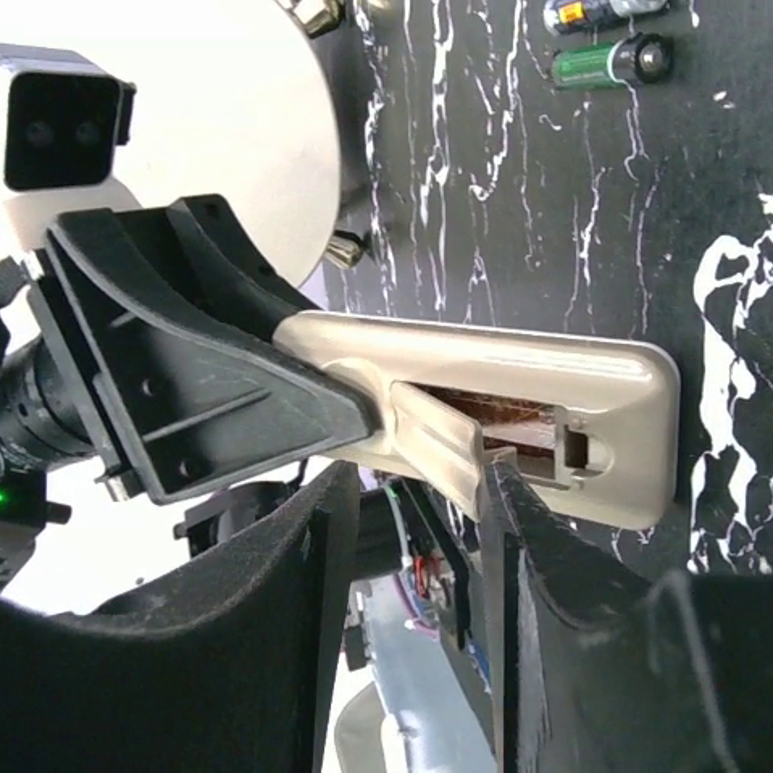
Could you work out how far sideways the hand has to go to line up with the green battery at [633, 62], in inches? right 1.9
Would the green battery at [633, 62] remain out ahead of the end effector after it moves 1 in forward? Yes
